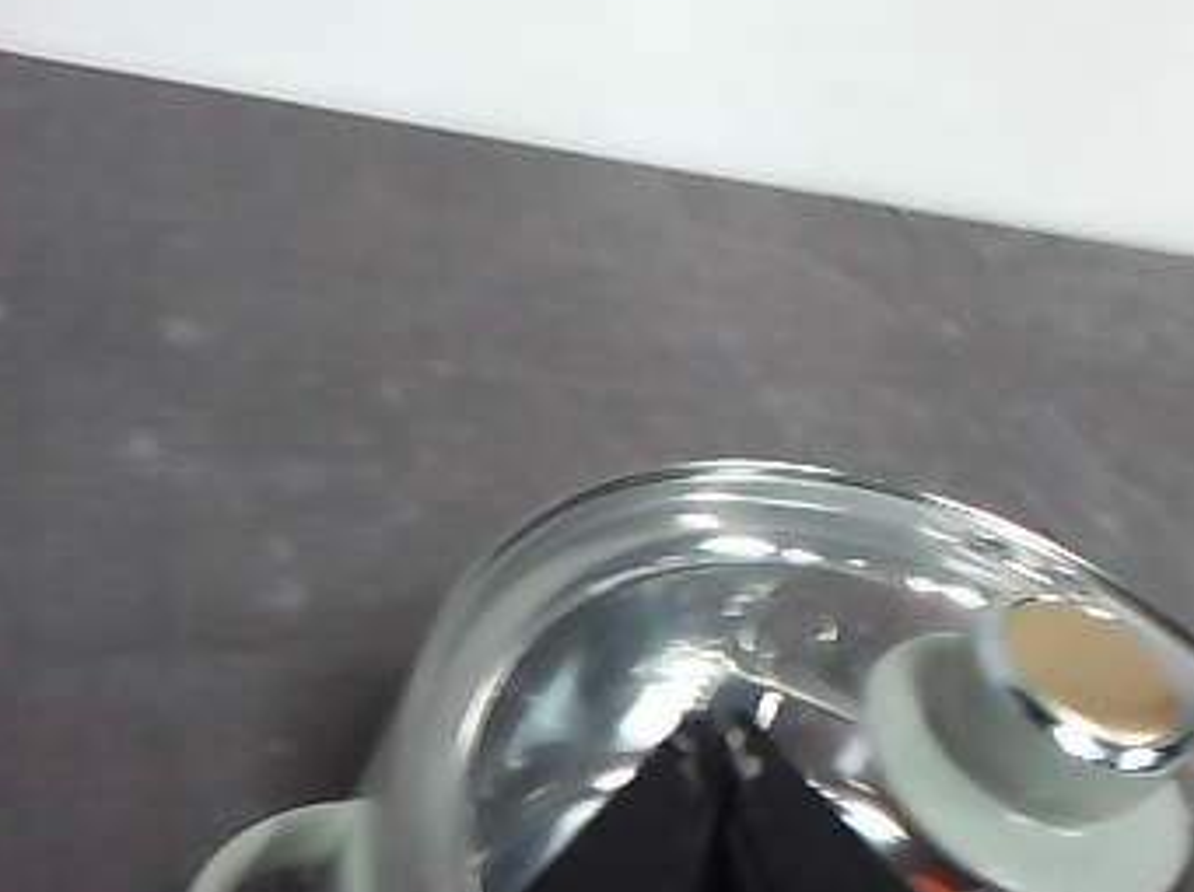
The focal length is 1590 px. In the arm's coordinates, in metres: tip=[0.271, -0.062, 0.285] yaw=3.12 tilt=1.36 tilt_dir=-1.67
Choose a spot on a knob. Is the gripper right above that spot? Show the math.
Knob: pixel (1059, 718)
Where the gripper would land: below the picture
Offset right in the picture ≈ 0.091 m
Offset up in the picture ≈ 0.117 m
Picture right, in the arm's axes = (cos(yaw), sin(yaw)) = (cos(3.12), sin(3.12)) = (-1.000, 0.022)
Picture up, in the arm's axes = (-sin(yaw), cos(yaw)) = (-0.022, -1.000)
Move = offset right × picture right + offset up × picture up = 0.091 × (-1.000, 0.022) + 0.117 × (-0.022, -1.000) = (-0.094, -0.115) m
Target = tip + move = (0.271, -0.062) + (-0.094, -0.115) = (0.177, -0.177) m
Length of the move = √((-0.094)² + (-0.115)²) = 0.149 m
Lined up (within 0.02 m)? 0.149 ≥ 0.02, so no
